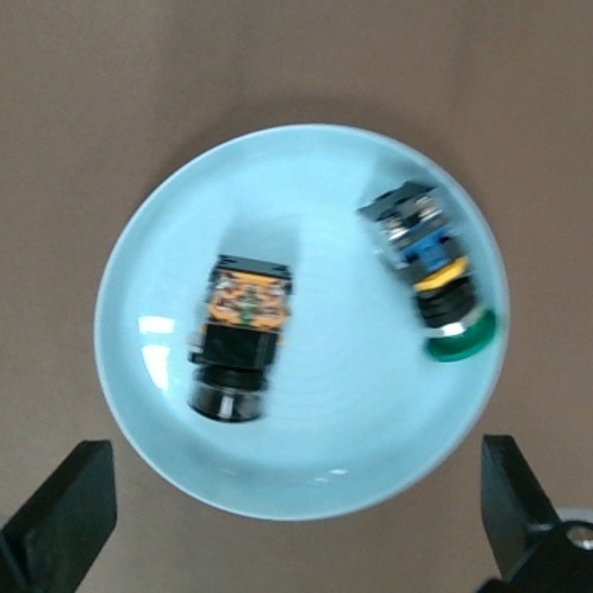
> tool tip to the green-capped switch at (435, 274), in tool frame
Use a full sentence.
My fingers reach the green-capped switch at (435, 274) once I move 5.0 cm right, 2.8 cm up and 10.2 cm forward.
